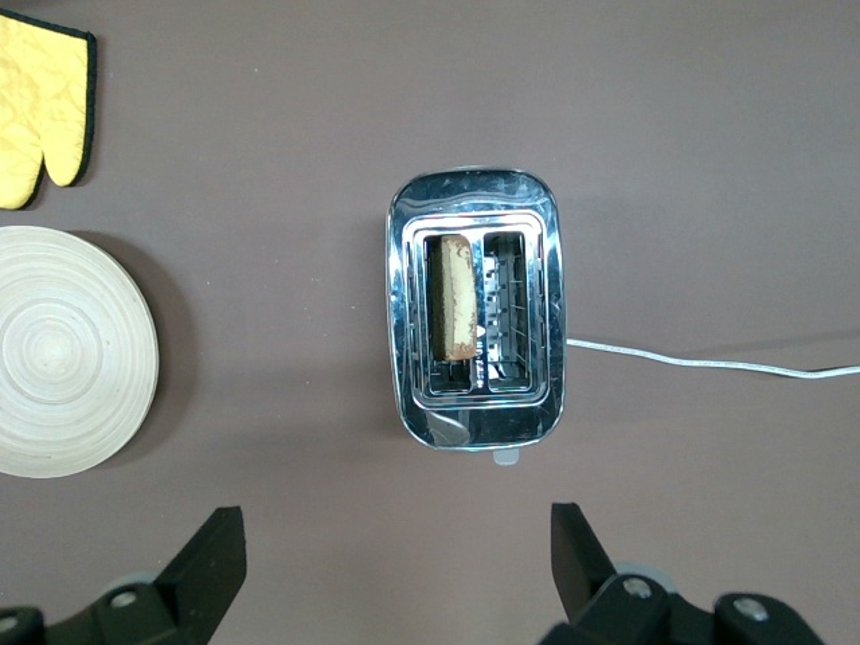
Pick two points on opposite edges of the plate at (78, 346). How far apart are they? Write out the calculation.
Real size ≈ 28.7 cm
Opposite edges: (79, 238), (79, 472)
Size in the image = 472 - 238 = 234 px
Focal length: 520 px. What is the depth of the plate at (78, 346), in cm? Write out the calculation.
Depth = focal length · real size / size in the image = 520 · 28.7 / 234 = 63.8 cm
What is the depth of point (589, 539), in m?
0.126
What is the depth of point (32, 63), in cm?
60.5
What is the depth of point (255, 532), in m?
0.661
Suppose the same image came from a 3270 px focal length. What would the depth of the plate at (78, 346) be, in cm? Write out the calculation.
Depth = focal length · real size / size in the image = 3270 · 28.7 / 234 = 401.1 cm
